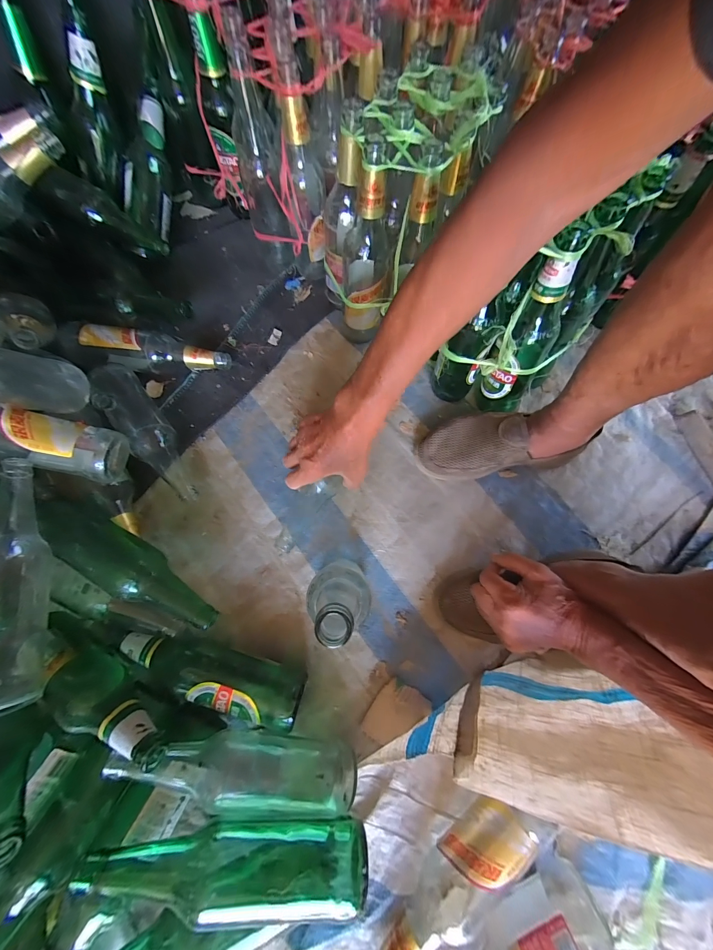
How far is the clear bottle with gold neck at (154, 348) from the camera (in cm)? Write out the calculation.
Edge pixels: (59, 341), (231, 363)
Real size ≈ 29.9 cm
Size in the image = sqrt((231 - 59)^2 + (363 - 341)^2) = 173 px
Focal length ≈ 310 px
Distance = focal length * real size / size in the image = 310 * 29.9 / 173 = 53.6 cm
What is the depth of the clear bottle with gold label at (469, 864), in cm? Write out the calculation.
Edge pixels: (381, 949), (518, 813)
Real size ≈ 22.2 cm
Size in the image = sqrt((518 - 381)^2 + (949 - 813)^2) = 193 px
Distance = focal length * real size / size in the image = 310 * 22.2 / 193 = 35.7 cm
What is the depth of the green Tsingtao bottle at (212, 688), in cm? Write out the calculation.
Edge pixels: (119, 646), (300, 703)
Real size ≈ 24.8 cm
Size in the image = sqrt((300 - 119)^2 + (703 - 646)^2) = 190 px
Distance = focal length * real size / size in the image = 310 * 24.8 / 190 = 40.5 cm
